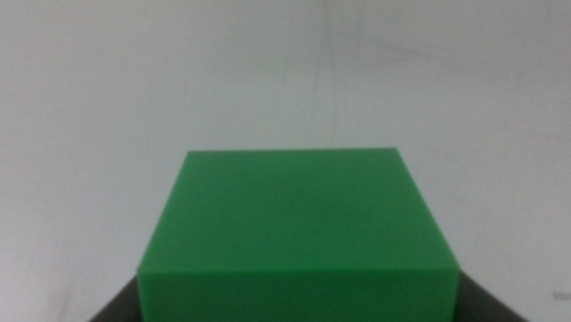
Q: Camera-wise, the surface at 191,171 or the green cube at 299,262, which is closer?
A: the green cube at 299,262
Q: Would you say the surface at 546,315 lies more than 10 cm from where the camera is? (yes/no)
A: yes
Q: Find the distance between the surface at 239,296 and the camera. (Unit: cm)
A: 9.2 cm
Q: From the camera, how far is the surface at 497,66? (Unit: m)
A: 0.185 m
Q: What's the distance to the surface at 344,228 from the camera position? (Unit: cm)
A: 10.7 cm
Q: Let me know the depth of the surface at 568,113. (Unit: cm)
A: 19.4 cm
